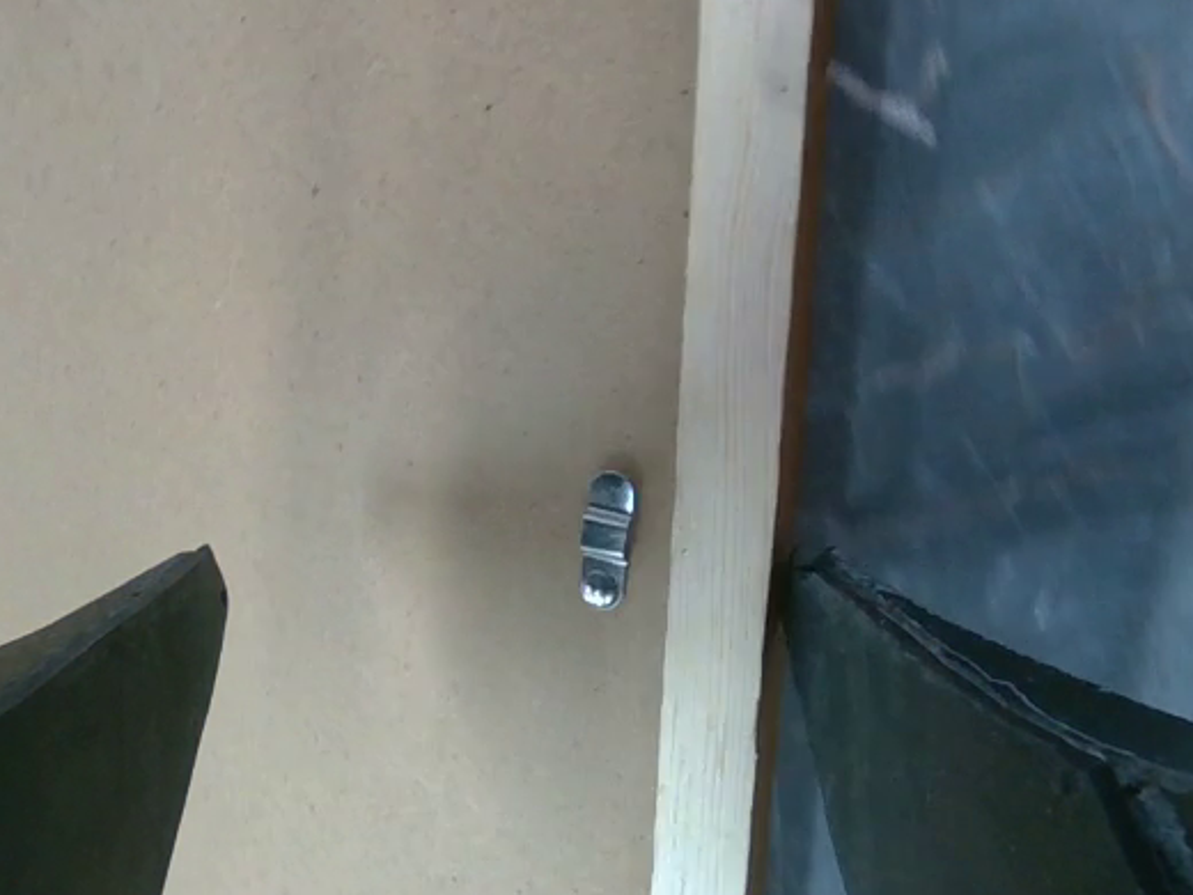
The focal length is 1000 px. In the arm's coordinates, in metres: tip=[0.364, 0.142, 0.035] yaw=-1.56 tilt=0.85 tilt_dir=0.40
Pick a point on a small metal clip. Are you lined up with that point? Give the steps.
Small metal clip: pixel (611, 492)
Spot straight below the gripper: (552, 543)
Offset right in the image ~ 0.010 m
Offset up in the image ~ 0.010 m
Image right, in the arm's axes = (cos(yaw), sin(yaw)) = (cos(-1.56), sin(-1.56)) = (0.011, -1.000)
Image up, in the arm's axes = (-sin(yaw), cos(yaw)) = (1.000, 0.011)
Move = offset right * image right + offset up * image up = 0.010 * (0.011, -1.000) + 0.010 * (1.000, 0.011) = (0.010, -0.010) m
New position = tip + move = (0.364, 0.142) + (0.010, -0.010) = (0.374, 0.132) m
Distance to move = sqrt(0.010**2 + (-0.010)**2) = 0.014 m
Lined up (within 0.02 m)? 0.014 < 0.02, so yes
